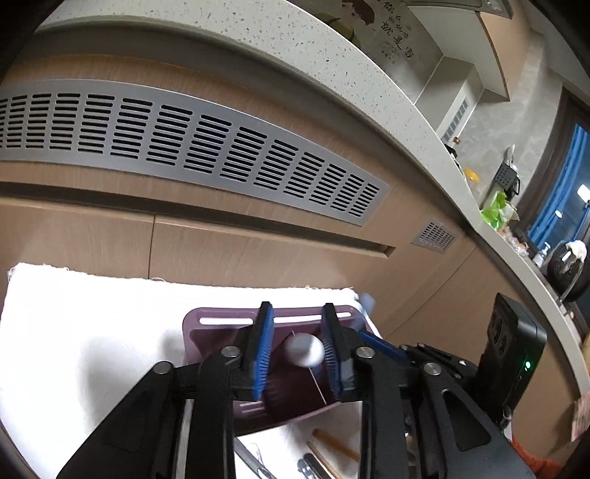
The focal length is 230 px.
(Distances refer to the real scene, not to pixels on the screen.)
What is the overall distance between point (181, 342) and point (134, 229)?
0.14 metres

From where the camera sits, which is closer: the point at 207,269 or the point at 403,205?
the point at 207,269

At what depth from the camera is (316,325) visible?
0.669ft

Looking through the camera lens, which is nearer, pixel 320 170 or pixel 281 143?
pixel 281 143

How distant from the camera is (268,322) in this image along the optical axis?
0.332 ft

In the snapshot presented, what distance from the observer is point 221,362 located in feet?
0.23

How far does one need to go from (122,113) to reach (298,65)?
152 mm

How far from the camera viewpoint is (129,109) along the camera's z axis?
0.12 meters

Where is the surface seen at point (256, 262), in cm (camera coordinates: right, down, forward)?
(-5.5, 1.9, 31.6)

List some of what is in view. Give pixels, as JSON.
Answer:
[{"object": "white cloth", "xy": [92, 332]}]

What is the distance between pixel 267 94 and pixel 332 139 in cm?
9.1

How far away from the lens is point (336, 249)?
0.37 metres

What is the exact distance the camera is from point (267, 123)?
18.9cm

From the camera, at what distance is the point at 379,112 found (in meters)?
0.20

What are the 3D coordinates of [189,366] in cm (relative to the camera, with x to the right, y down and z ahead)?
(-4.1, 4.5, 7.1)

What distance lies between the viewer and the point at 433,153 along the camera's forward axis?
0.877 feet

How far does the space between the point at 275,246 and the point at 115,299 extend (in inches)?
8.82

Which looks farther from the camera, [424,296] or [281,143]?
[424,296]
